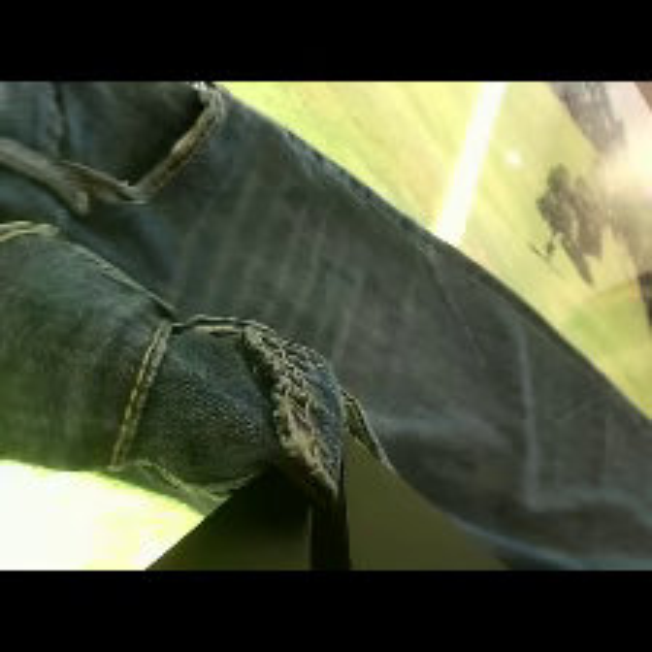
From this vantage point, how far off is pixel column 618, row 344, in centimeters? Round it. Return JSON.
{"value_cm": 76}

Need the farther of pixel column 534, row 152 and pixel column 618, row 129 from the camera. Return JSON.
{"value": "pixel column 618, row 129"}

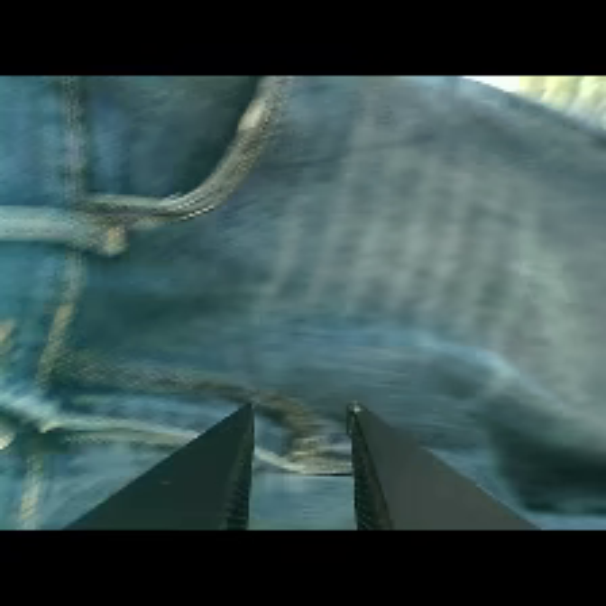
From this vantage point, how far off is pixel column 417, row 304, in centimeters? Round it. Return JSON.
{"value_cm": 33}

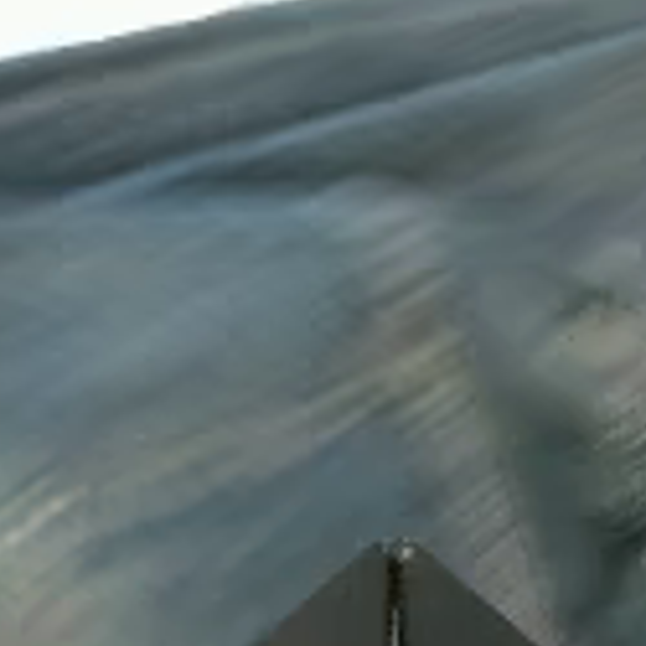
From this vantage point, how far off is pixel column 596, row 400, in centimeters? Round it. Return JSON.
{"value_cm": 47}

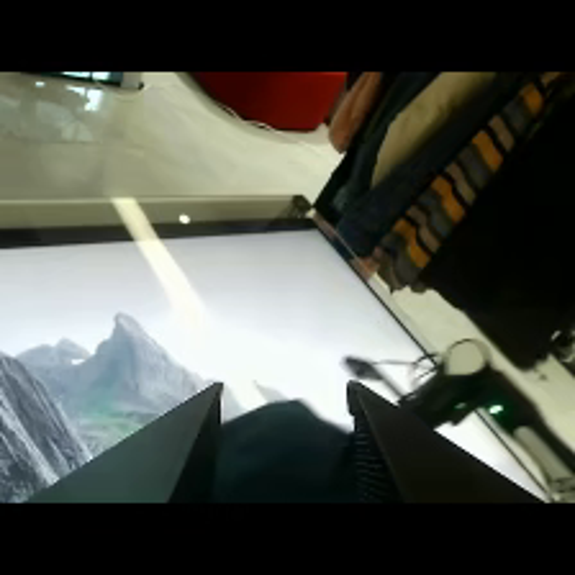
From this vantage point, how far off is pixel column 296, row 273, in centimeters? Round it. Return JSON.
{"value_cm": 119}

